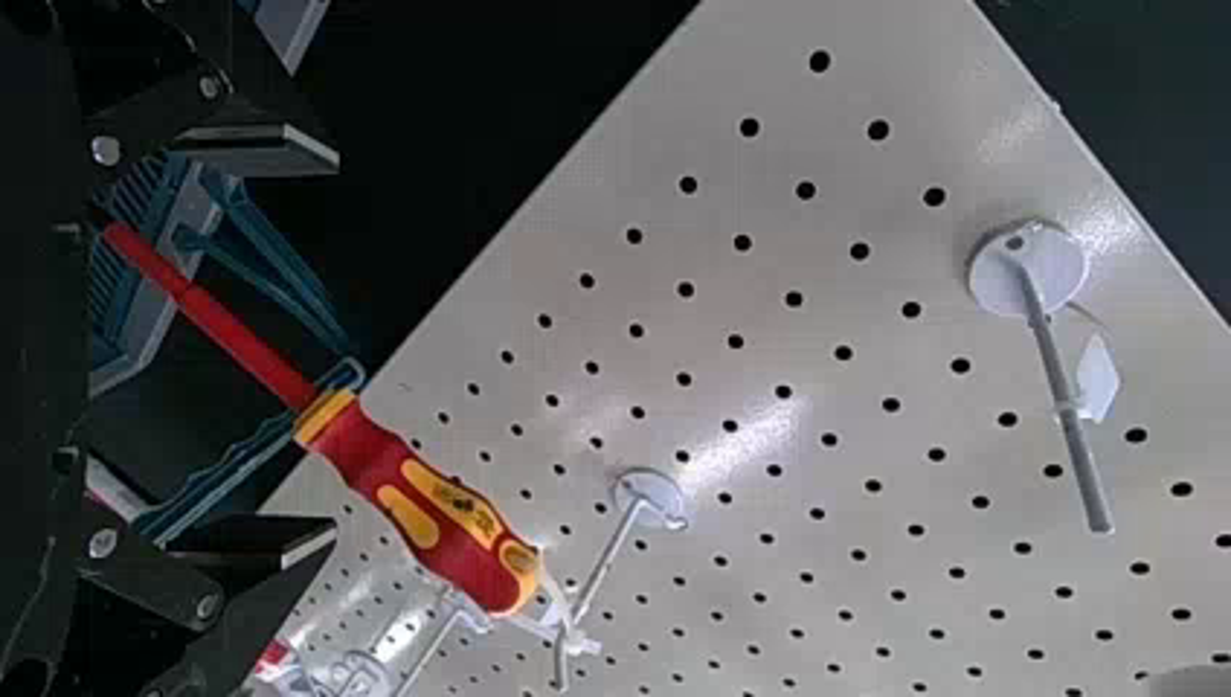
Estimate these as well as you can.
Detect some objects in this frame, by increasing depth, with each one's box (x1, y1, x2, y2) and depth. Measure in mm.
white pegboard hook: [970, 221, 1115, 534]; 202 mm
white pegboard: [267, 0, 1231, 697]; 238 mm
white pegboard hook: [555, 468, 688, 691]; 299 mm
white pegboard hook: [395, 587, 491, 697]; 391 mm

